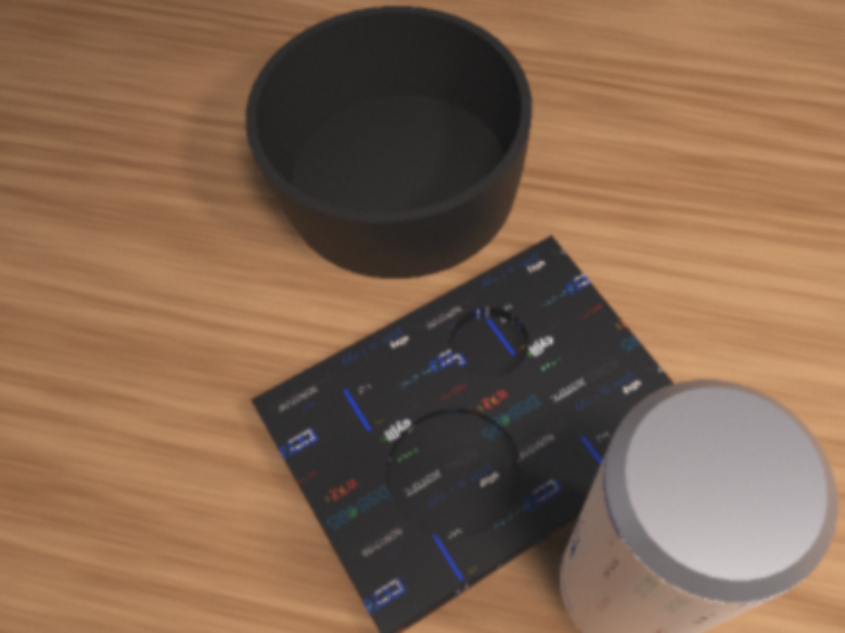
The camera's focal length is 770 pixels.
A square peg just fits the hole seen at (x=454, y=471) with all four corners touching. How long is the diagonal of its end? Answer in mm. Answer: Approx. 53 mm.
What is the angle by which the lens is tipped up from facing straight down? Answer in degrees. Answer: Approx. 30 degrees.
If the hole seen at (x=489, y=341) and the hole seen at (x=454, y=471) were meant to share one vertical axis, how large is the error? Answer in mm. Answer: Approx. 59 mm.
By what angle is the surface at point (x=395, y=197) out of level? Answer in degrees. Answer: Approx. 0 degrees.
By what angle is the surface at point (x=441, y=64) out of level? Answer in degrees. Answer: Approx. 84 degrees.
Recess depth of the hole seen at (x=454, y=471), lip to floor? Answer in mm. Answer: Approx. 5 mm.
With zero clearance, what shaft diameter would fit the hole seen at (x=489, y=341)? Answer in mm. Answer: Approx. 34 mm.
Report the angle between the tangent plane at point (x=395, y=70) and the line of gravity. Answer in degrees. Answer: Approx. 7 degrees.
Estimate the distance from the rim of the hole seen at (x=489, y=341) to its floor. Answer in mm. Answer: Approx. 8 mm.
